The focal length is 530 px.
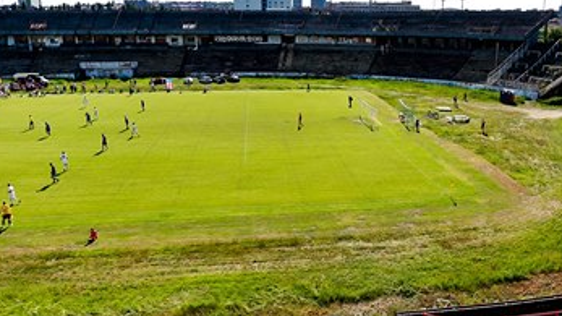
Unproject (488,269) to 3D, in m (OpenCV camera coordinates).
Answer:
(7.74, 4.17, 19.28)

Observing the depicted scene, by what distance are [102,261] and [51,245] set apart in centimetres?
294

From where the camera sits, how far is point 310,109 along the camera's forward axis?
5285 centimetres

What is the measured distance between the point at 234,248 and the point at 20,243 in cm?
870

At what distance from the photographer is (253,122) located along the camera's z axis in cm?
4636

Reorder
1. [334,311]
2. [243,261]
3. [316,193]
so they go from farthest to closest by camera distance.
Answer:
[316,193], [243,261], [334,311]

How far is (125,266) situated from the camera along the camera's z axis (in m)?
20.7

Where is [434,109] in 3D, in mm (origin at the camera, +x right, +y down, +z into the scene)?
(15374, -4844, 51803)

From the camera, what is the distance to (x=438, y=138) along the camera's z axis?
3998 cm

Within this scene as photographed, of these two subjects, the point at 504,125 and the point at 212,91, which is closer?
the point at 504,125

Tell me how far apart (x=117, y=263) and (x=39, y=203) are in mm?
8593

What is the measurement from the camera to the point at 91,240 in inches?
893

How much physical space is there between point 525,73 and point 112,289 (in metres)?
61.4

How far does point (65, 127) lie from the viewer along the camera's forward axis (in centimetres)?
4524

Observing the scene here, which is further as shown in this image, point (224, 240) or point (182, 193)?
point (182, 193)

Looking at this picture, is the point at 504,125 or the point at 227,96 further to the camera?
the point at 227,96

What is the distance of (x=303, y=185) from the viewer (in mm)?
28963

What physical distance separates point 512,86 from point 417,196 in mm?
43929

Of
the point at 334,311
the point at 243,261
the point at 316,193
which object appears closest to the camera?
the point at 334,311

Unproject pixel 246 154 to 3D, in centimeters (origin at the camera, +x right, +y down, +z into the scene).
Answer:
(-213, -22, 3540)

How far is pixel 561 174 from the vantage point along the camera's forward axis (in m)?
30.4

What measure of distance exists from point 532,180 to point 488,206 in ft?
19.2

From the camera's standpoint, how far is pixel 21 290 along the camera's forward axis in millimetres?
19355
